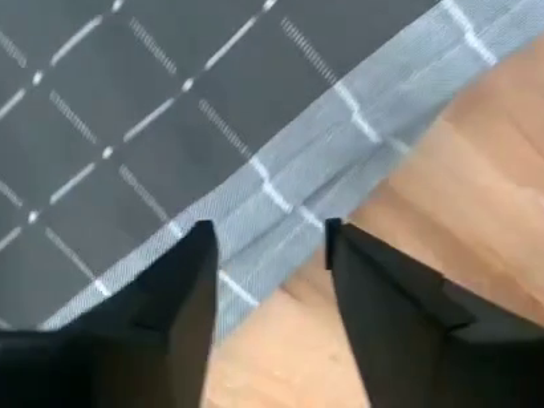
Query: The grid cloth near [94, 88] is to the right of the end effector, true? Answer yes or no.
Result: No
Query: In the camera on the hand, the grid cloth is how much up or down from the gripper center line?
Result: 1.3in up
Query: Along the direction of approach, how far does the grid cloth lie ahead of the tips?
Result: About 1.6in
